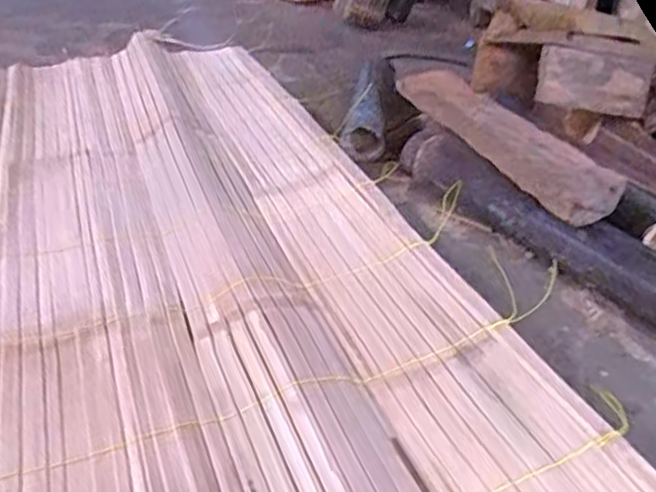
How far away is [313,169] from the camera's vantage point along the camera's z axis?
1144 millimetres

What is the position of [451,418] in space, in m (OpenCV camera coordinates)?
(0.128, 0.178, 0.671)

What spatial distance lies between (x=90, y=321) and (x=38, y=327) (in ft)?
0.196

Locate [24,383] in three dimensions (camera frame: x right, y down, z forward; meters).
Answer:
(-0.318, 0.144, 0.681)

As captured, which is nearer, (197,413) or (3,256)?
(197,413)

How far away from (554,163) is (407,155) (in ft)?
0.818

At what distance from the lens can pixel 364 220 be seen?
101.7 cm

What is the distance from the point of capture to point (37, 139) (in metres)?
1.159

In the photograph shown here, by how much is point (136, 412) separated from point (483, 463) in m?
0.348

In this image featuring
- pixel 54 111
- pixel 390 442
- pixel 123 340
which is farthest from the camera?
pixel 54 111

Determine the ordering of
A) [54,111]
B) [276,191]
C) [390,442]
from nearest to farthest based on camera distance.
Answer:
[390,442], [276,191], [54,111]

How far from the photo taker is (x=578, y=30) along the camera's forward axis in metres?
0.934

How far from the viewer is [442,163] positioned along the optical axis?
1026 mm

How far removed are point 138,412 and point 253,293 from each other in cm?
19.9

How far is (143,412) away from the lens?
0.662 metres

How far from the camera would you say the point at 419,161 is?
1.057 metres

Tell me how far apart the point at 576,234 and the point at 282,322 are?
16.04 inches

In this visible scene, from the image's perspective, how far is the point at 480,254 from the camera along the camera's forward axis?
3.152ft

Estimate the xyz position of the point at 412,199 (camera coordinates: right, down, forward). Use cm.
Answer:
(13.5, -7.4, 104.4)

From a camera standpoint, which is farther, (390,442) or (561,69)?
(561,69)

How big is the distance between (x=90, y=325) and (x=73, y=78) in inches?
29.20

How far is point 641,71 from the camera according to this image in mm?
999

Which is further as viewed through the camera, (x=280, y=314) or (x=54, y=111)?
(x=54, y=111)
